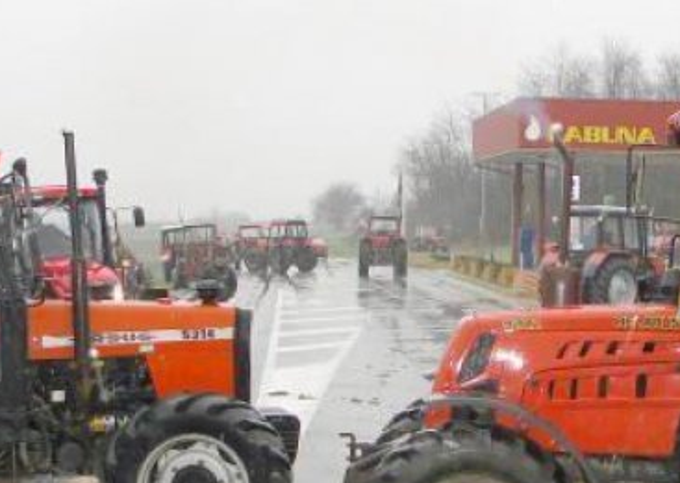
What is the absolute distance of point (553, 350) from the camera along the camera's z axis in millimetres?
6302

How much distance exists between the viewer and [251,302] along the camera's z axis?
35.3m

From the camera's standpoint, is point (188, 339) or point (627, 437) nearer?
point (627, 437)

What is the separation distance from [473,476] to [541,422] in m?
0.38

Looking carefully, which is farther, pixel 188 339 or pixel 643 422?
pixel 188 339

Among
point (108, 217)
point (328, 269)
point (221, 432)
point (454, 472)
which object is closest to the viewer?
point (454, 472)

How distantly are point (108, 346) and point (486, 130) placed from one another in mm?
34199

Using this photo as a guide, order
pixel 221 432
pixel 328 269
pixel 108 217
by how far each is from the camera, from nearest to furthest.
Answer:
pixel 221 432 < pixel 108 217 < pixel 328 269

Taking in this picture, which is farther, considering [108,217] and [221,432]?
[108,217]

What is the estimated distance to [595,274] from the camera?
24282 mm

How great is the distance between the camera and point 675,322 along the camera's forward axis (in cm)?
621

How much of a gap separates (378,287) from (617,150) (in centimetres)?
948

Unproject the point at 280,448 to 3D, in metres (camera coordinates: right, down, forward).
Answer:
(-0.31, 1.08, 7.37)

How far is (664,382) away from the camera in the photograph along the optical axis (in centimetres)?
620

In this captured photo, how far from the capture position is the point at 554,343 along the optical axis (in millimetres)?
6315

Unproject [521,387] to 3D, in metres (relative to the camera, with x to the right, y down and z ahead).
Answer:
(0.81, 0.65, 6.27)

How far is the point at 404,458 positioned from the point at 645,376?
1166 mm

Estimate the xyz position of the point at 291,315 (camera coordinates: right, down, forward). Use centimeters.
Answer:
(-98, 152, 2913)

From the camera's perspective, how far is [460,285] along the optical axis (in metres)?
42.7

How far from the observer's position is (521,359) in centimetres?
633

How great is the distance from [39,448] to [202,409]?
0.96 m

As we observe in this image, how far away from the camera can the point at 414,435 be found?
608cm

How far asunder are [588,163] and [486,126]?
19.6ft
